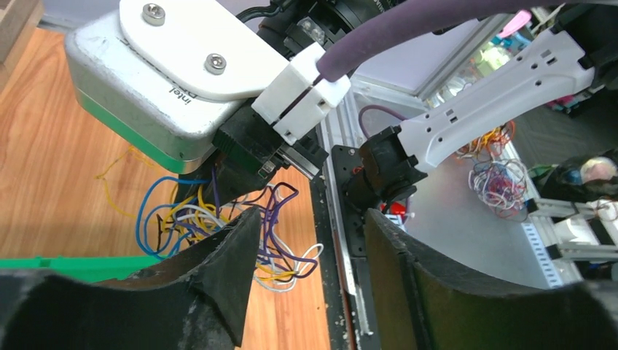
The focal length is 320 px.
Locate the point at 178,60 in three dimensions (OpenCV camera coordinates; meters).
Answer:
(-0.035, -0.030, 0.081)

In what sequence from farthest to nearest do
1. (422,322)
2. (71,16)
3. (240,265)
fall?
1. (71,16)
2. (240,265)
3. (422,322)

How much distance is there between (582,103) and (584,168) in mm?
2029

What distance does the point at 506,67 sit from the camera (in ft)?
1.114

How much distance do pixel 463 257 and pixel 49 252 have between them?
0.596 metres

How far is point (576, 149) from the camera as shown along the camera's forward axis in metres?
3.096

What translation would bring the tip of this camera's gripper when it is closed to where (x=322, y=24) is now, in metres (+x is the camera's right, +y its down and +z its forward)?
(0.005, -0.095, 0.009)

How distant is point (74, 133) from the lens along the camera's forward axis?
1.279 feet

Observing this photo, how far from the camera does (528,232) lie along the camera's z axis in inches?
26.82

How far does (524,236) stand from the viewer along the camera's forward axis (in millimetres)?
670

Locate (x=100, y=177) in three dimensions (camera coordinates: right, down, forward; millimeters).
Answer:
(-259, 0, 377)

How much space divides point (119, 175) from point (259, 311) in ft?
0.789

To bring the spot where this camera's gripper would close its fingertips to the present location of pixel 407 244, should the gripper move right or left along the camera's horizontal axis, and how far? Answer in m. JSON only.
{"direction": "right", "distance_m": 0.031}

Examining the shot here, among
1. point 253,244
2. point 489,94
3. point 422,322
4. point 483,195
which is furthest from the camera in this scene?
point 483,195

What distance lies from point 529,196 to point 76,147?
870mm

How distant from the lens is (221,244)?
9.7cm

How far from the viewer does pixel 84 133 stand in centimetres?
39.5

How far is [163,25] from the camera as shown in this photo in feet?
0.268

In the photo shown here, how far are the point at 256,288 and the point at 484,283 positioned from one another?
0.359 m

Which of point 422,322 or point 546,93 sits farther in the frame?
point 546,93

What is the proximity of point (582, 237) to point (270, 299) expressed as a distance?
31.09 inches

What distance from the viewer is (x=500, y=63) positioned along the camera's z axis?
0.658 m

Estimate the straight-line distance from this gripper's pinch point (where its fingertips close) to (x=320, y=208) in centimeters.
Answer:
34.8

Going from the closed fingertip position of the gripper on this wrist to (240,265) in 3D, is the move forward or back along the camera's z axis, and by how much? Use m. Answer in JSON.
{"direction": "back", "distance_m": 0.041}

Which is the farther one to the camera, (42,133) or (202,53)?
(42,133)

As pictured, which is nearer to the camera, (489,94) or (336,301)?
(489,94)

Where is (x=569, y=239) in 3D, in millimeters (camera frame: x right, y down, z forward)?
(596, 144, 728)
